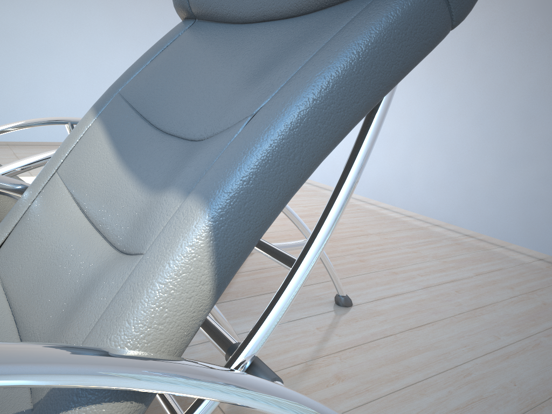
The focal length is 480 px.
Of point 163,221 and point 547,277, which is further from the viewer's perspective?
point 547,277

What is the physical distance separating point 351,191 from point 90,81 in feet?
19.3

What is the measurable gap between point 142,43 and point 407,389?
5631 millimetres

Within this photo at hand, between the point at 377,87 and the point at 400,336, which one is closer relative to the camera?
the point at 377,87

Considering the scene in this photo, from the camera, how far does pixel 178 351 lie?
0.49 meters

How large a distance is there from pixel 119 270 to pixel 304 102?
0.29m

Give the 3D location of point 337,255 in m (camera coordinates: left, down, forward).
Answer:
(-0.34, 0.27, 2.60)

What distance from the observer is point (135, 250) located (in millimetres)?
583

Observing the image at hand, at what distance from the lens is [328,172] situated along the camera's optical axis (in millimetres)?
4380

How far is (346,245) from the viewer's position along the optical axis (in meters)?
2.81

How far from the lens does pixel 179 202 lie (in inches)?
21.2

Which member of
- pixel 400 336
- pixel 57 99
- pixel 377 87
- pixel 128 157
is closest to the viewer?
pixel 377 87

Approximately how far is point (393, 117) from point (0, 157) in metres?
3.73

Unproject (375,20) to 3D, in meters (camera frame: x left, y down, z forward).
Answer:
(-0.11, -0.21, 0.53)

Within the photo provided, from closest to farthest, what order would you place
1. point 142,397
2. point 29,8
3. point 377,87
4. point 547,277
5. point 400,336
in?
point 142,397 < point 377,87 < point 400,336 < point 547,277 < point 29,8

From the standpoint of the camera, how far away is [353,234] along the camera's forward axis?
3.04 m

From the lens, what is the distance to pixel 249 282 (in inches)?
84.6

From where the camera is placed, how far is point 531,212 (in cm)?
287

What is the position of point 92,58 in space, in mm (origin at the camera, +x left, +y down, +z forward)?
(2192, -1773, 5709)

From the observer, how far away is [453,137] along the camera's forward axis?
3.27 m

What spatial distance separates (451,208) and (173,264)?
3146mm

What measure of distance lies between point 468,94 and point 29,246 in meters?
2.99

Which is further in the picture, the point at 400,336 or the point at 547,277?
the point at 547,277
